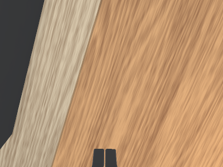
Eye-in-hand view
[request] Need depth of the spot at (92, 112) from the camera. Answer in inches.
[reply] Maybe 11.5 inches.
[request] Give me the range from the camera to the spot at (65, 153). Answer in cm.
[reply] The camera is 30.7 centimetres from the spot at (65, 153).
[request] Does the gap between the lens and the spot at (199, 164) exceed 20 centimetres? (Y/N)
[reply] Y
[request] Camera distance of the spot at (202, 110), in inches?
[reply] 11.7 inches from the camera.
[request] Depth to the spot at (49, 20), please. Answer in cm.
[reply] Close to 102.7 centimetres.
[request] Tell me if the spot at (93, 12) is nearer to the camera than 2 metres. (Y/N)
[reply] Y
